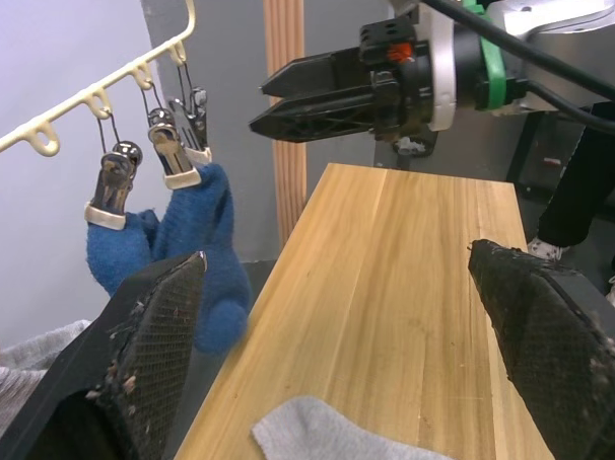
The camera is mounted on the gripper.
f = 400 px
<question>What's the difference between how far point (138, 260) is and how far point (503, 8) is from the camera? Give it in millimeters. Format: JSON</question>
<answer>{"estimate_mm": 33}</answer>
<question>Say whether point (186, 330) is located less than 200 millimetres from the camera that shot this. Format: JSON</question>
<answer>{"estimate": true}</answer>
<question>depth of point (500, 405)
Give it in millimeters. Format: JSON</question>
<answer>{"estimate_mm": 318}</answer>
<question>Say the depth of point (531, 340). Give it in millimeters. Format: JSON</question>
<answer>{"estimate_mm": 79}</answer>
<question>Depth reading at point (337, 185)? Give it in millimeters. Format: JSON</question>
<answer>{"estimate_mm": 593}</answer>
